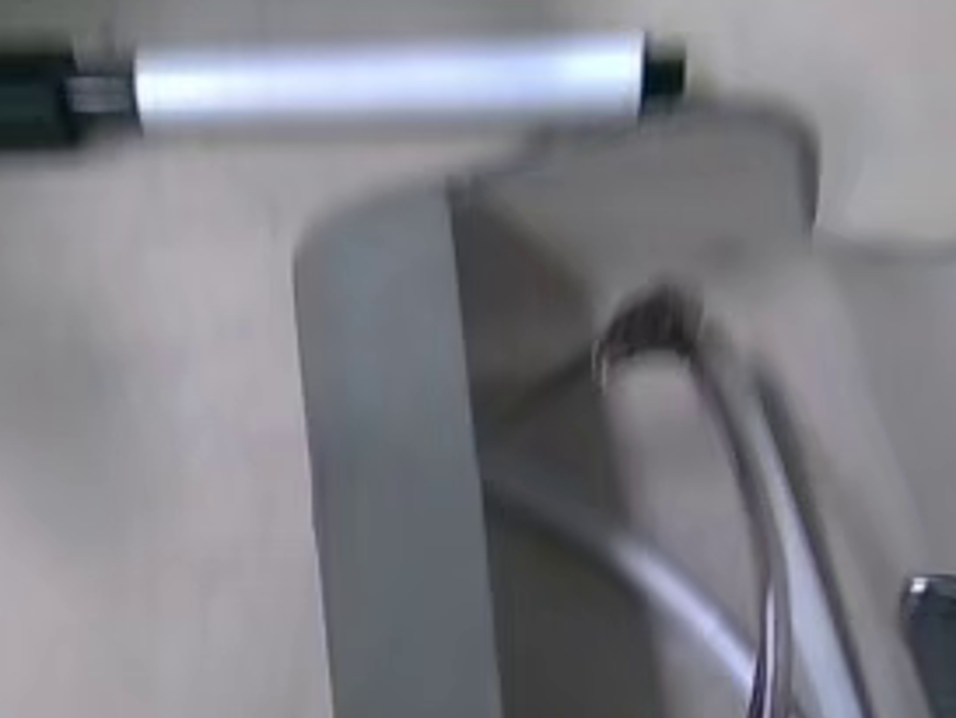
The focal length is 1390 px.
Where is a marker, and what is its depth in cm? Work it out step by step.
Position in the image: (19, 99)
Opposite edges: (273, 50), (276, 134)
Apparent size = sqrt((276 - 273)^2 + (134 - 50)^2) = 84 px
True size: about 1.1 cm
Distance = focal length * true size / apparent size = 1390 * 1.1 / 84 = 18.2 cm
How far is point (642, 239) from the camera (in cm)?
15.0
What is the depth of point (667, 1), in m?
0.189
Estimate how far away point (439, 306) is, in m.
0.138
